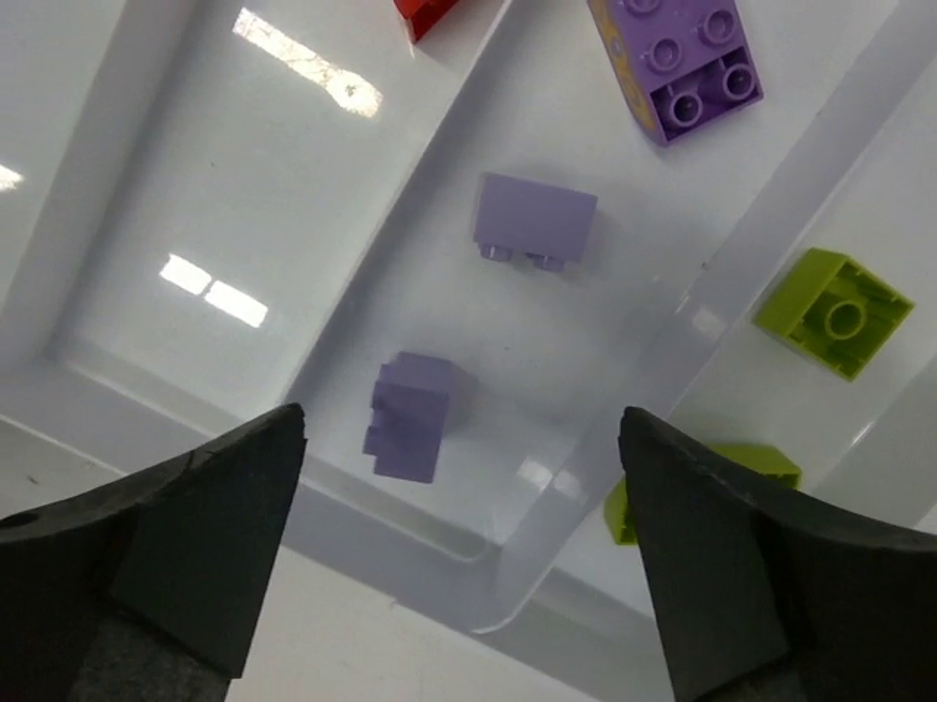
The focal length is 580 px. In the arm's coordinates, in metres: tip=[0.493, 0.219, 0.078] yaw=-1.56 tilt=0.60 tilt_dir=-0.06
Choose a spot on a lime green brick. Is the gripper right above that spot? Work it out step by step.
Lime green brick: at (830, 307)
Going straight down, the gripper lands at: (459, 361)
Gap right in the picture ≈ 0.121 m
Gap up in the picture ≈ 0.020 m
Picture right, in the arm's axes = (cos(yaw), sin(yaw)) = (cos(-1.56), sin(-1.56)) = (0.011, -1.000)
Picture up, in the arm's axes = (-sin(yaw), cos(yaw)) = (1.000, 0.011)
Move = gap right × picture right + gap up × picture up = 0.121 × (0.011, -1.000) + 0.020 × (1.000, 0.011) = (0.021, -0.121) m
Goal = tip + move = (0.493, 0.219) + (0.021, -0.121) = (0.514, 0.098) m
Length of the move = √(0.021² + (-0.121)²) = 0.123 m
Lined up (within 0.02 m)? 0.123 ≥ 0.02, so no
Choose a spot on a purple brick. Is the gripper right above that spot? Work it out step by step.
Purple brick: at (415, 388)
Going straight down, the gripper lands at: (459, 361)
Gap right in the picture ≈ -0.014 m
Gap up in the picture ≈ -0.001 m
Picture right, in the arm's axes = (cos(yaw), sin(yaw)) = (cos(-1.56), sin(-1.56)) = (0.011, -1.000)
Picture up, in the arm's axes = (-sin(yaw), cos(yaw)) = (1.000, 0.011)
Move = gap right × picture right + gap up × picture up = -0.014 × (0.011, -1.000) + (-0.001) × (1.000, 0.011) = (-0.001, 0.014) m
Goal = tip + move = (0.493, 0.219) + (-0.001, 0.014) = (0.492, 0.233) m
Length of the move = √((-0.001)² + 0.014²) = 0.014 m
Lined up (within 0.02 m)? 0.014 < 0.02, so yes
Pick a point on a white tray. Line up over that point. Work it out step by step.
White tray: at (268, 183)
Going straight down, the gripper lands at: (459, 361)
Gap right in the picture ≈ -0.060 m
Gap up in the picture ≈ 0.060 m
Picture right, in the arm's axes = (cos(yaw), sin(yaw)) = (cos(-1.56), sin(-1.56)) = (0.011, -1.000)
Picture up, in the arm's axes = (-sin(yaw), cos(yaw)) = (1.000, 0.011)
Move = gap right × picture right + gap up × picture up = -0.060 × (0.011, -1.000) + 0.060 × (1.000, 0.011) = (0.059, 0.061) m
Goal = tip + move = (0.493, 0.219) + (0.059, 0.061) = (0.552, 0.280) m
Length of the move = √(0.059² + 0.061²) = 0.085 m
Lined up before moving (within 0.02 m)? 0.085 ≥ 0.02, so no
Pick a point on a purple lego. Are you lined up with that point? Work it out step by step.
Purple lego: at (678, 51)
Going straight down, the gripper lands at: (459, 361)
Gap right in the picture ≈ 0.061 m
Gap up in the picture ≈ 0.094 m
Picture right, in the arm's axes = (cos(yaw), sin(yaw)) = (cos(-1.56), sin(-1.56)) = (0.011, -1.000)
Picture up, in the arm's axes = (-sin(yaw), cos(yaw)) = (1.000, 0.011)
Move = gap right × picture right + gap up × picture up = 0.061 × (0.011, -1.000) + 0.094 × (1.000, 0.011) = (0.095, -0.060) m
Goal = tip + move = (0.493, 0.219) + (0.095, -0.060) = (0.588, 0.159) m
Length of the move = √(0.095² + (-0.060)²) = 0.112 m
Lined up (within 0.02 m)? 0.112 ≥ 0.02, so no
